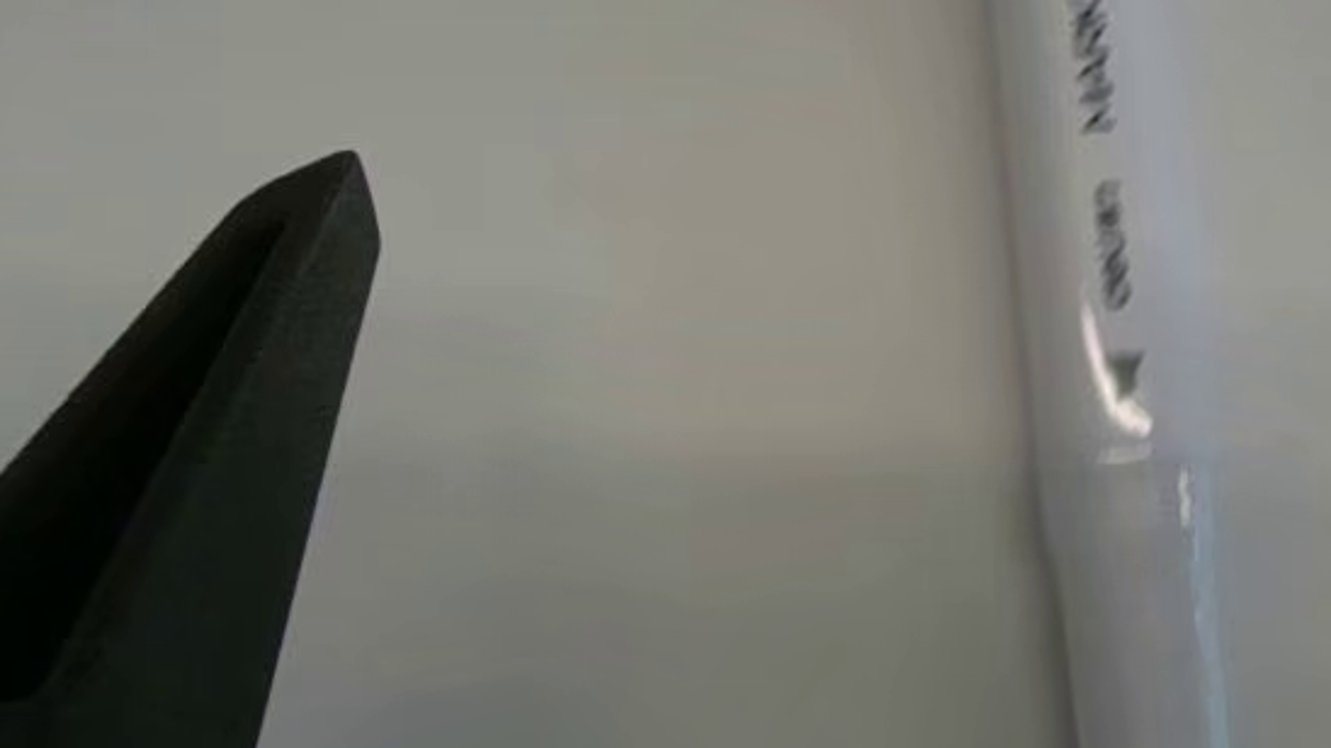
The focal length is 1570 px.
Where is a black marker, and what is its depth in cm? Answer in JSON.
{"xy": [1082, 127], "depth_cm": 17.2}
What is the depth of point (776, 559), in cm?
17.0
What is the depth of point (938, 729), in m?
0.17
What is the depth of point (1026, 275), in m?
0.17
